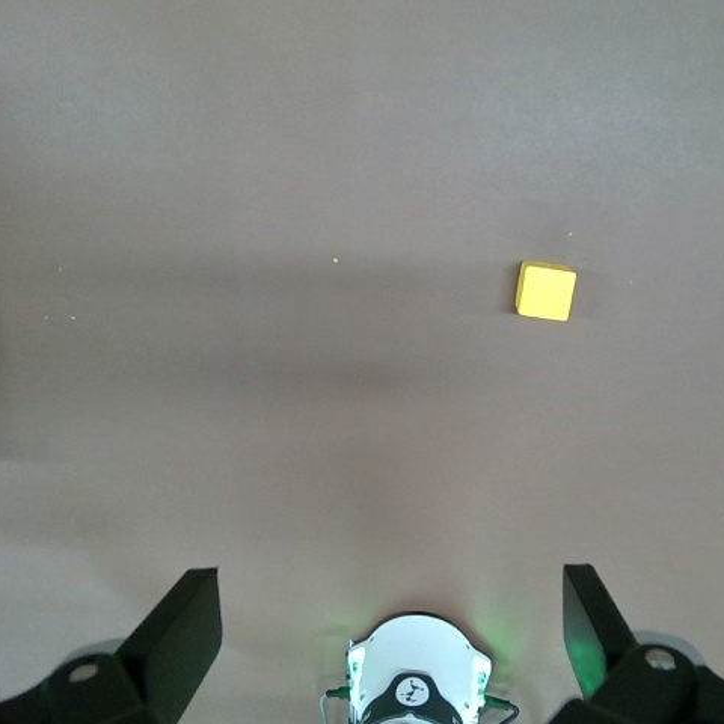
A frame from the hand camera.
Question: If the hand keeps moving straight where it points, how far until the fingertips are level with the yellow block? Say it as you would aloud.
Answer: Forty-two centimetres

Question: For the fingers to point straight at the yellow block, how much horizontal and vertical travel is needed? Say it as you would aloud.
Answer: Right: thirteen centimetres, up: nine centimetres

